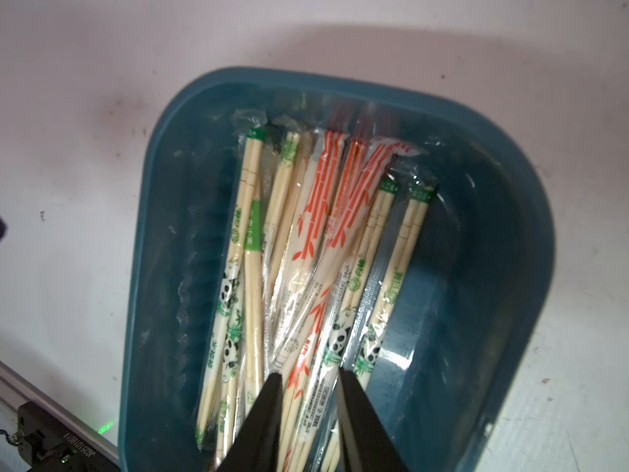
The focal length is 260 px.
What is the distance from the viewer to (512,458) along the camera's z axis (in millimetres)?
143

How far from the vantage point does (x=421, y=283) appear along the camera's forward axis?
0.15 meters

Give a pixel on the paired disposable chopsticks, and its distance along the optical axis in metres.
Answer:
(315, 246), 0.155 metres

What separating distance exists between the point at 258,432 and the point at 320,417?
12.0 cm

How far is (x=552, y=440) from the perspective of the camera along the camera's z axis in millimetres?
136

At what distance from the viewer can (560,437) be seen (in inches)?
5.30

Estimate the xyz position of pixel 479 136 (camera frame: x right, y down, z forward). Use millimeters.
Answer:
(49, -27, 78)

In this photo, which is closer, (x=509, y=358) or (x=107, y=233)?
(x=509, y=358)

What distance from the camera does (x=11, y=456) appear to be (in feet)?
0.99

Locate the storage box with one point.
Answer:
(500, 204)

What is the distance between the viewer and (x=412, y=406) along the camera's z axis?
0.15 metres

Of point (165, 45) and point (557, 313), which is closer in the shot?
point (557, 313)

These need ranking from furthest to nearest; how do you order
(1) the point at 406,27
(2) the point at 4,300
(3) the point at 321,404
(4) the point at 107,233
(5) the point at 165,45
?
(2) the point at 4,300, (4) the point at 107,233, (5) the point at 165,45, (3) the point at 321,404, (1) the point at 406,27

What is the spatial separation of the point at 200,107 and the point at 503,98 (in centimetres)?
14.7

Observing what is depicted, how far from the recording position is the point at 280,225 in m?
0.16

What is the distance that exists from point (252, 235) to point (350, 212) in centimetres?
5.9

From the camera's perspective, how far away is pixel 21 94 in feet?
0.84

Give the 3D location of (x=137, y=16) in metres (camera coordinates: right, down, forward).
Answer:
(-0.134, -0.155, 0.201)

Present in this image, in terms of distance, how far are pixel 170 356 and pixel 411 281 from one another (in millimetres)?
158
